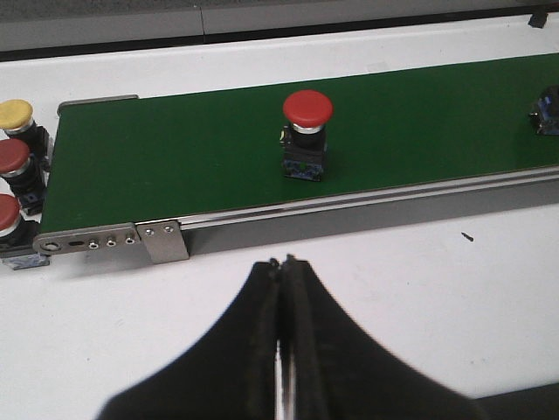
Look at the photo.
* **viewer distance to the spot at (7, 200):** 0.36 m
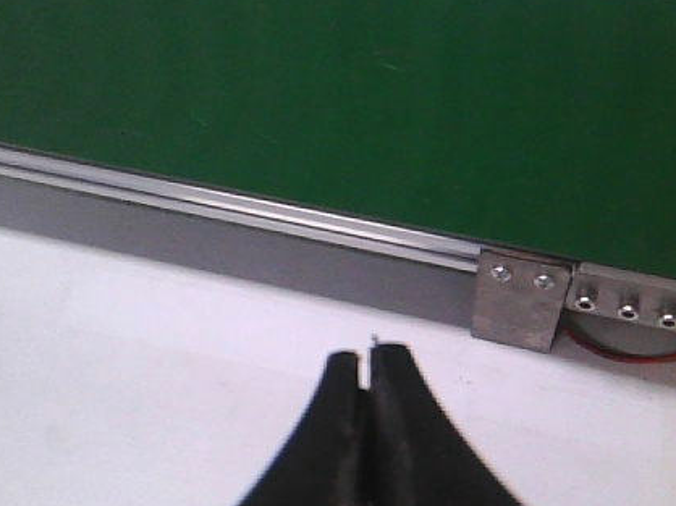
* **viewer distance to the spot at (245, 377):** 0.34 m
